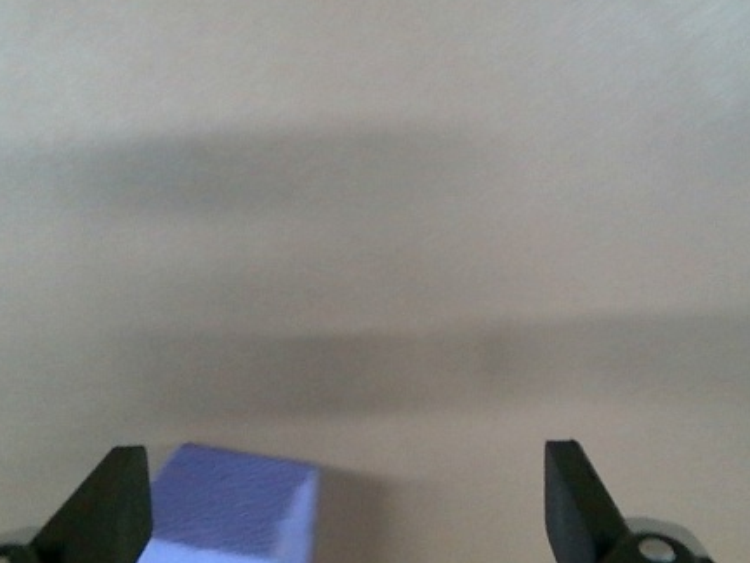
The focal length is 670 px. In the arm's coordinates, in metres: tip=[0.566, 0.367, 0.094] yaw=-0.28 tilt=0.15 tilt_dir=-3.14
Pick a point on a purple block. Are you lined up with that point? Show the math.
Purple block: pixel (228, 551)
Spot straight below the gripper: (399, 321)
Error right in the picture ≈ -0.049 m
Error up in the picture ≈ -0.060 m
Picture right, in the arm's axes = (cos(yaw), sin(yaw)) = (cos(-0.28), sin(-0.28)) = (0.961, -0.276)
Picture up, in the arm's axes = (-sin(yaw), cos(yaw)) = (0.276, 0.961)
Move = error right × picture right + error up × picture up = -0.049 × (0.961, -0.276) + (-0.060) × (0.276, 0.961) = (-0.064, -0.044) m
Target = tip + move = (0.566, 0.367) + (-0.064, -0.044) = (0.502, 0.323) m
Length of the move = √((-0.064)² + (-0.044)²) = 0.078 m
Lined up (within 0.02 m)? 0.078 ≥ 0.02, so no
